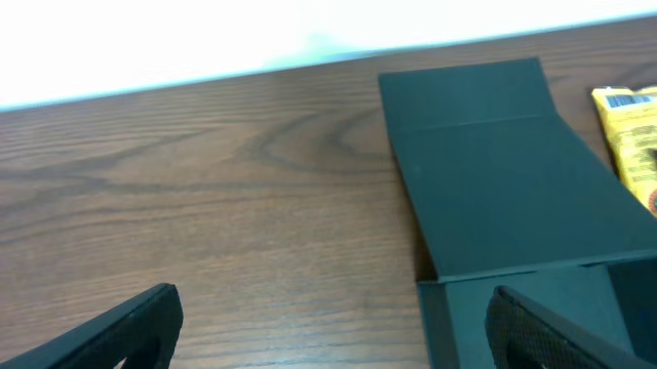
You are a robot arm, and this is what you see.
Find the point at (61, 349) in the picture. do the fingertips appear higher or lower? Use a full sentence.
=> The fingertips are higher in the picture.
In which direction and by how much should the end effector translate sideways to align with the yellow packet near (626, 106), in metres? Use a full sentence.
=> To be in line with the yellow packet near (626, 106), the fingertips should slide 0.328 metres right.
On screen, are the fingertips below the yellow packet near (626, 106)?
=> Yes.
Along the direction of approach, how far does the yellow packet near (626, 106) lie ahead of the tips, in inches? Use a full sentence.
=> Measured along the approach axis, the fingertips are short of the yellow packet near (626, 106) by 11.7 inches.
